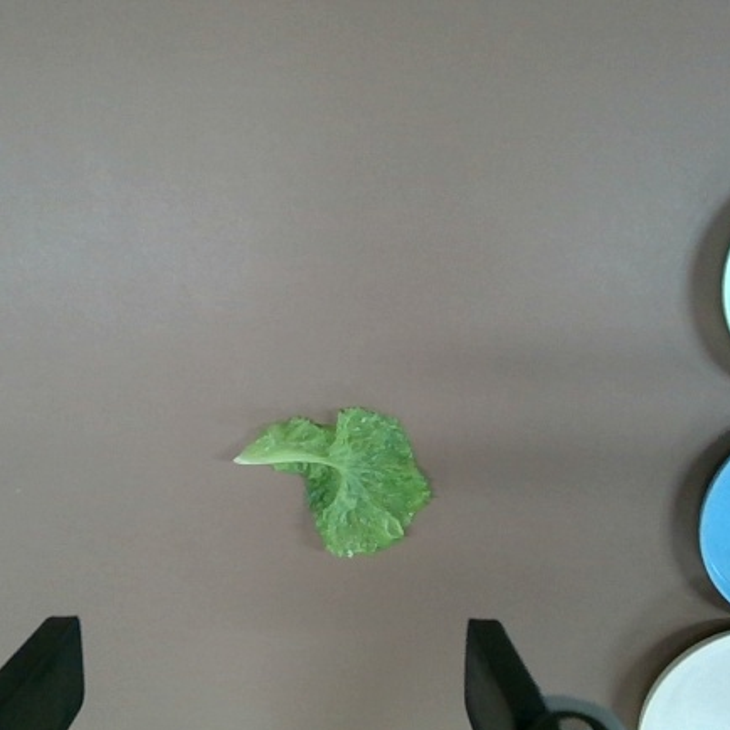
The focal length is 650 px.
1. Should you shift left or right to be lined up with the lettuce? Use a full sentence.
With the gripper as reference, the lettuce sits to the right.
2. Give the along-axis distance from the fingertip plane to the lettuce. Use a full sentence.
Ignoring sideways offset, the lettuce is ahead of the fingertips along the tool axis by 42 cm.
